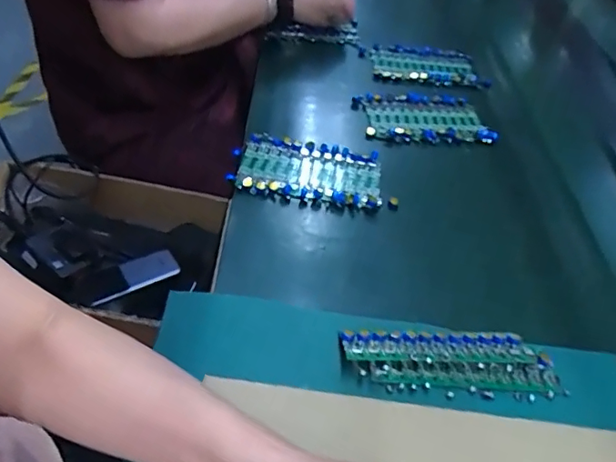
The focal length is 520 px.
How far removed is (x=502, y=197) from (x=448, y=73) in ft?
0.868

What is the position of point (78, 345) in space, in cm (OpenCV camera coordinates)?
(-14.6, 7.3, 33.4)

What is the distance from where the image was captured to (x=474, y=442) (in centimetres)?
41.5

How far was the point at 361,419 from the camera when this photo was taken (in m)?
0.407

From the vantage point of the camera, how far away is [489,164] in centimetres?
67.0

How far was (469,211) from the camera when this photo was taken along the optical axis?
0.630 m

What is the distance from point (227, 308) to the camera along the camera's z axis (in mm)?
461

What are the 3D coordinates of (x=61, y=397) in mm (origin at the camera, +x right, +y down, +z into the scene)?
(-153, 104, 325)

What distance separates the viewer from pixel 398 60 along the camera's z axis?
0.817m

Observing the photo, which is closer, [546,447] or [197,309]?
[546,447]

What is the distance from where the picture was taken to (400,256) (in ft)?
1.922

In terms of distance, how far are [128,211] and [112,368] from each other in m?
0.476

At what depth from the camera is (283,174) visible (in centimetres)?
59.9

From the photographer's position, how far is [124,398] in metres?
0.316

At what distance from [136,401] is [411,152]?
470 mm

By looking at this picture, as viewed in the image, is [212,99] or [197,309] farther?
[212,99]

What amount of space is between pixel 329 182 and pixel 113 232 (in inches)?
14.49

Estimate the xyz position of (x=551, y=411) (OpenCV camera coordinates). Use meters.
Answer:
(0.201, 0.149, 0.432)

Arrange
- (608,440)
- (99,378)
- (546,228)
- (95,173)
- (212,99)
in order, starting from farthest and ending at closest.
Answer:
1. (212,99)
2. (95,173)
3. (546,228)
4. (608,440)
5. (99,378)

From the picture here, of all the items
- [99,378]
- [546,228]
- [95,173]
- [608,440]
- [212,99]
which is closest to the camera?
[99,378]

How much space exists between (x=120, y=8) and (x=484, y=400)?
598 millimetres

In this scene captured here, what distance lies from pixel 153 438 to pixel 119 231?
1.704 feet

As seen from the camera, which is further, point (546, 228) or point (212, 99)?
point (212, 99)
